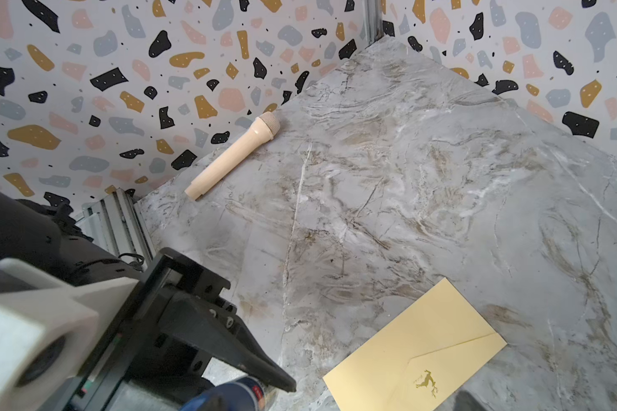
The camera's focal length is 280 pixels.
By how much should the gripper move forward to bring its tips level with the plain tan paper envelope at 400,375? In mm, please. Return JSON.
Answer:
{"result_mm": 193}
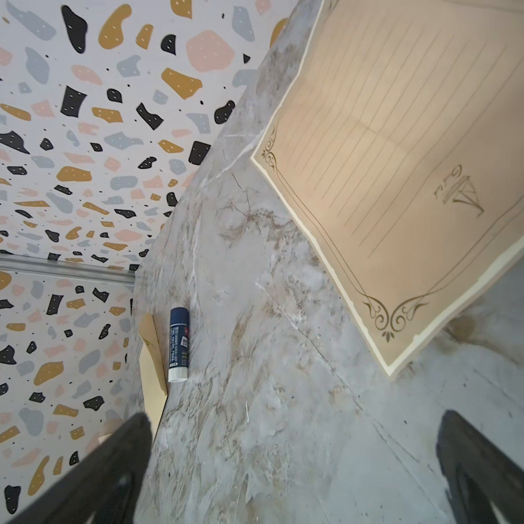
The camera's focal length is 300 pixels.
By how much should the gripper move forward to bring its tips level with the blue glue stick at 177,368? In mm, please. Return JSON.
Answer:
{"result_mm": 241}
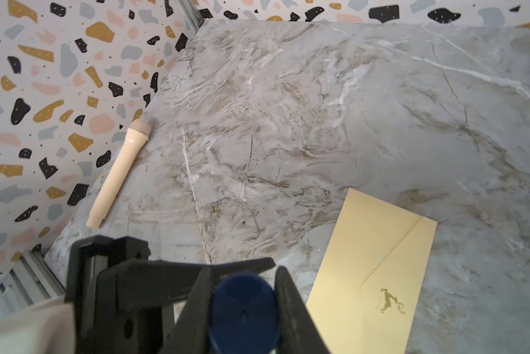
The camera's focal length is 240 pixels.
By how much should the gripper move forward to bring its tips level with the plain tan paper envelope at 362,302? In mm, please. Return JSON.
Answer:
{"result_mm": 115}
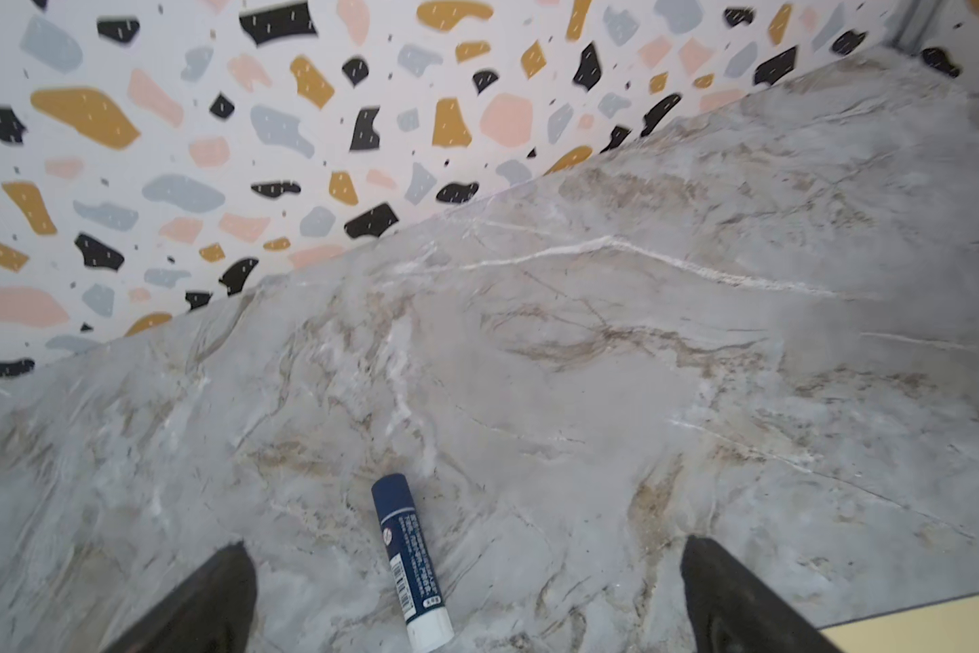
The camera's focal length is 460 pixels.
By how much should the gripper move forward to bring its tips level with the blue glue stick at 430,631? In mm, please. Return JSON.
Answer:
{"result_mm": 95}
